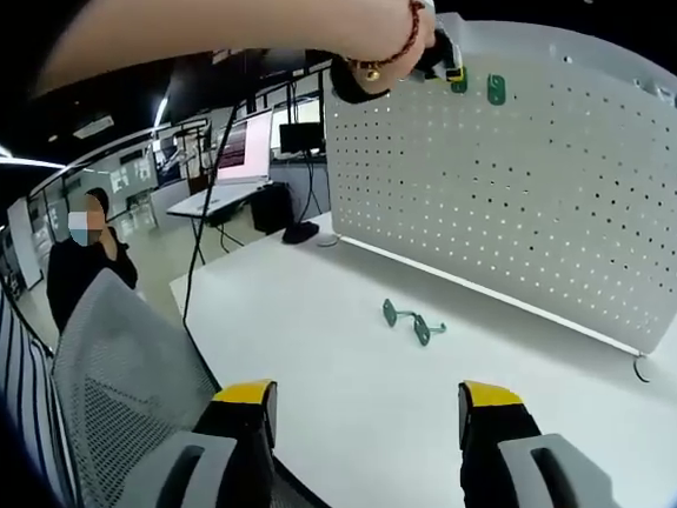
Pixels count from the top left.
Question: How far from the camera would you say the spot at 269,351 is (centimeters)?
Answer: Roughly 29.7 cm from the viewpoint.

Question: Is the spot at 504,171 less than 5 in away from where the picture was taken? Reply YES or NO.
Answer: NO

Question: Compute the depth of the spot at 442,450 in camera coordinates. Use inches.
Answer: Estimated at 6.2 in.

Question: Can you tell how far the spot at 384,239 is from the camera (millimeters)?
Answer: Close to 483 mm.

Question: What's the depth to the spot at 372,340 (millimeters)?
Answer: I'd estimate 300 mm.

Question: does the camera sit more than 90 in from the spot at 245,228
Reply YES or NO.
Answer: YES

